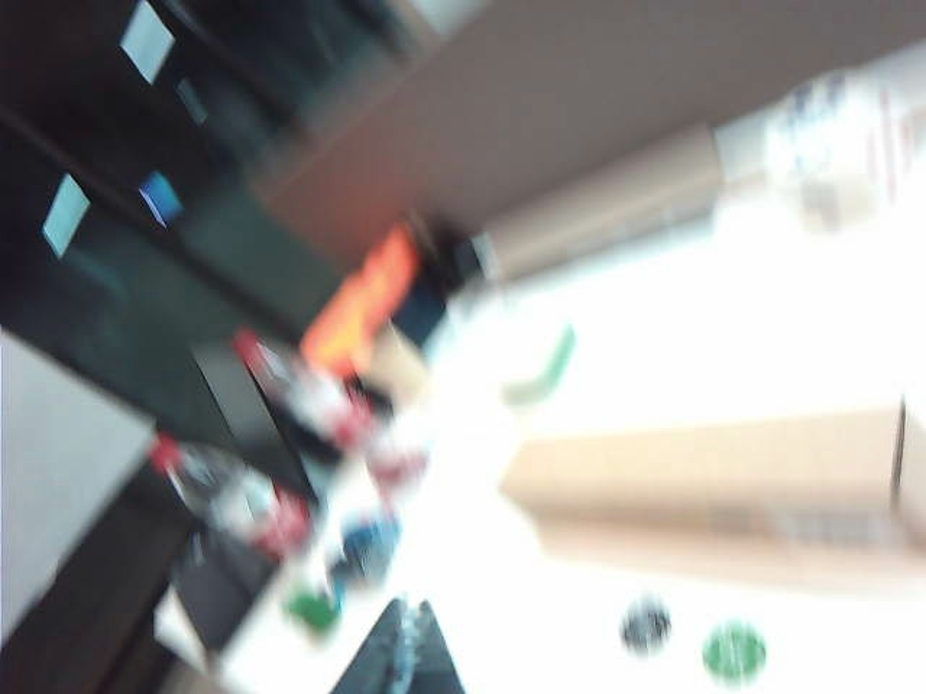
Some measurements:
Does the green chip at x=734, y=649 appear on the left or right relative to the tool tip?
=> right
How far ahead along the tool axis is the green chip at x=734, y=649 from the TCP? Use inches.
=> 6.3
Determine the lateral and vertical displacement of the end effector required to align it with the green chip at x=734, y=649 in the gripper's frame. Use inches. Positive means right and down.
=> [5.9, 9.8]
